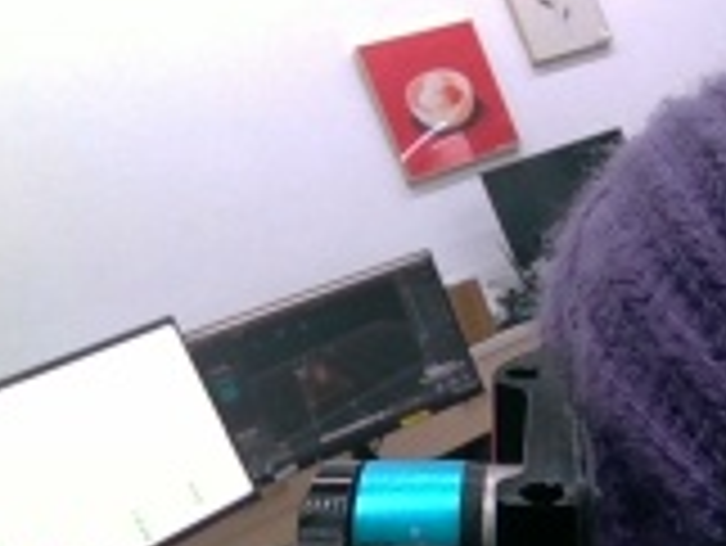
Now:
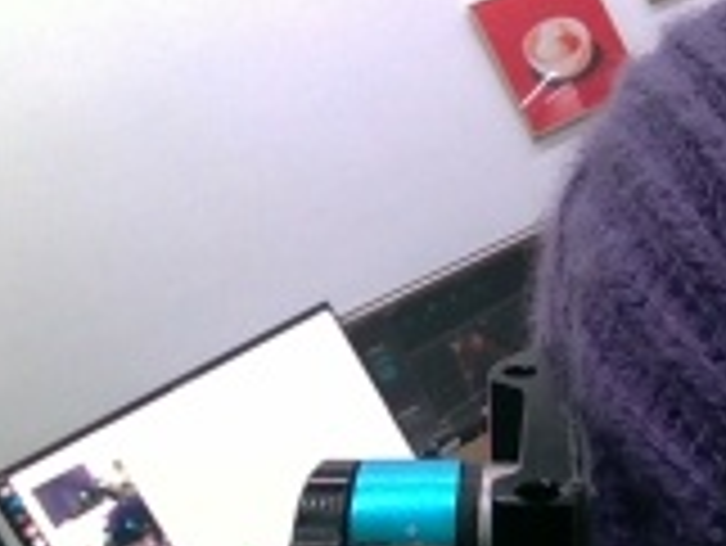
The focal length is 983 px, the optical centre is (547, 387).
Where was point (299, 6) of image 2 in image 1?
[183, 28]
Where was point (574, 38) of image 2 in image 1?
[457, 91]
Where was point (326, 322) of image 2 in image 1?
[169, 338]
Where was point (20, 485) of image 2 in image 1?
out of view
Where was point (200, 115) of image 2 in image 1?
[67, 123]
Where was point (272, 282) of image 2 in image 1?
[127, 298]
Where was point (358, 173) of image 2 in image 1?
[227, 198]
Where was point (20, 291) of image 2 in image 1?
out of view
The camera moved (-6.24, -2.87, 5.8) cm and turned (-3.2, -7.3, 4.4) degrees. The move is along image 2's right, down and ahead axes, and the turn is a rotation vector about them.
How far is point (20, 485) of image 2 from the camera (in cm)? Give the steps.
Same point in image 1: out of view, so can't triangulate
Depth ≈ 144.1 cm
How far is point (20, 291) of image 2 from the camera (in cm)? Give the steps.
Same point in image 1: out of view, so can't triangulate
Depth ≈ 273.0 cm
